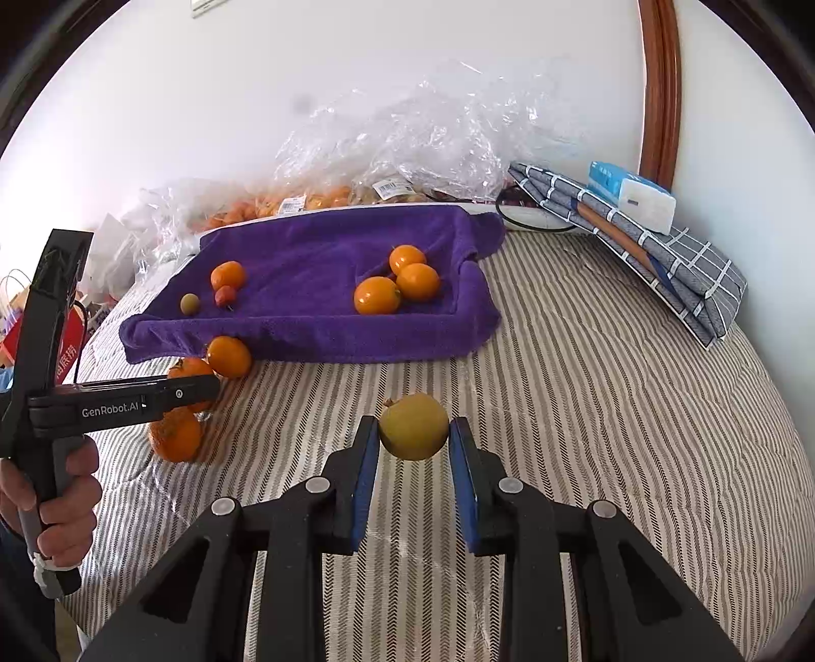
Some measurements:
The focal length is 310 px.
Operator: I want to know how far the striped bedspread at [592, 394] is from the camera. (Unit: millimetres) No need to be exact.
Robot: 184
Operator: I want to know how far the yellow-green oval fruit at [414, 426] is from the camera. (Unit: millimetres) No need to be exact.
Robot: 108
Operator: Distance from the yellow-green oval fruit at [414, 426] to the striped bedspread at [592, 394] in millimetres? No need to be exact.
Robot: 142
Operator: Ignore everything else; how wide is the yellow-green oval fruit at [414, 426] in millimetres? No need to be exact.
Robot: 25
